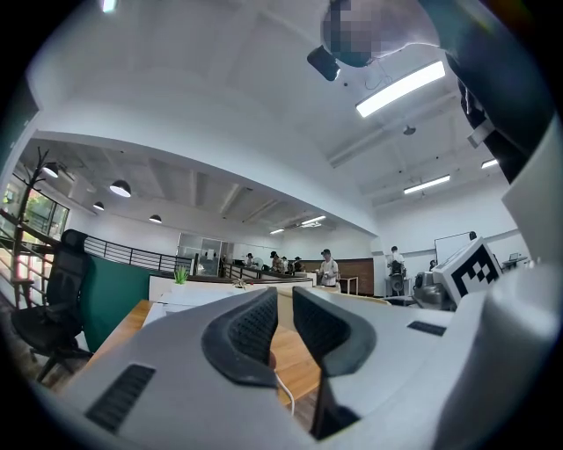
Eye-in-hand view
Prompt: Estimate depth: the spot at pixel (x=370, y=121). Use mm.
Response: About 1830 mm from the camera.

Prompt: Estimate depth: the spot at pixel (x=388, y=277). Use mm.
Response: About 3399 mm from the camera.

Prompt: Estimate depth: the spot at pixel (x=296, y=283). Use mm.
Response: About 1566 mm from the camera.

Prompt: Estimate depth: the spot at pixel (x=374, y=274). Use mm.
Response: About 3876 mm from the camera.

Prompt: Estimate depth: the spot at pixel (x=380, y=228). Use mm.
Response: About 3998 mm from the camera.

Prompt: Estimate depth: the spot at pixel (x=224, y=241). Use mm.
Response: About 5678 mm from the camera.

